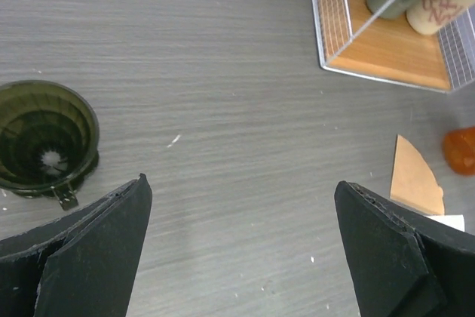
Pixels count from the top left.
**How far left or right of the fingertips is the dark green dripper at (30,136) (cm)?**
Roughly 23 centimetres to the left.

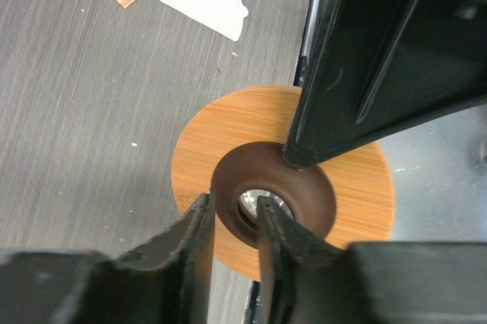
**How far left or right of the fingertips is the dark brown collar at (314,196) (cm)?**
Roughly 4 centimetres to the right.

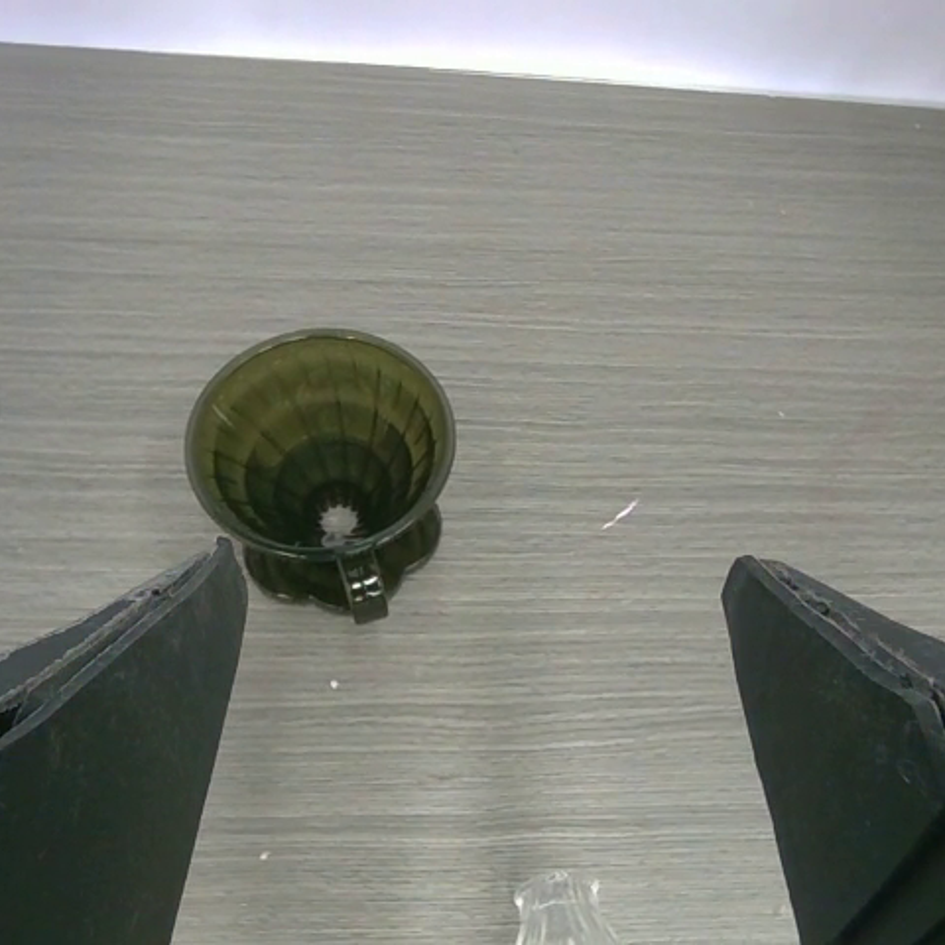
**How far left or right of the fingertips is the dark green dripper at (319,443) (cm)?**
Roughly 8 centimetres to the left.

